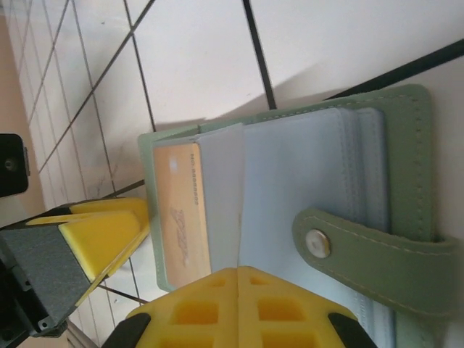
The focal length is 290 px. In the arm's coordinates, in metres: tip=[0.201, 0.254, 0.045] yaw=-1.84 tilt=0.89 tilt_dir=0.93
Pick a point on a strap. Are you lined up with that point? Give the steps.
Strap: pixel (409, 275)
Spot straight below the gripper: (284, 259)
Gap right in the image ≈ 0.043 m
Gap up in the image ≈ 0.011 m (measured in the arm's xy plane; from this camera angle, the point appears below the landing spot)
Image right, in the arm's axes = (cos(yaw), sin(yaw)) = (cos(-1.84), sin(-1.84)) = (-0.266, -0.964)
Image up, in the arm's axes = (-sin(yaw), cos(yaw)) = (0.964, -0.266)
Move = gap right * image right + gap up * image up = 0.043 * (-0.266, -0.964) + 0.011 * (0.964, -0.266) = (-0.001, -0.044) m
New position = tip + move = (0.201, 0.254) + (-0.001, -0.044) = (0.200, 0.210) m
Distance to move = sqrt((-0.001)^2 + (-0.044)^2) = 0.044 m
Lined up (within 0.02 m)? 0.044 >= 0.02, so no
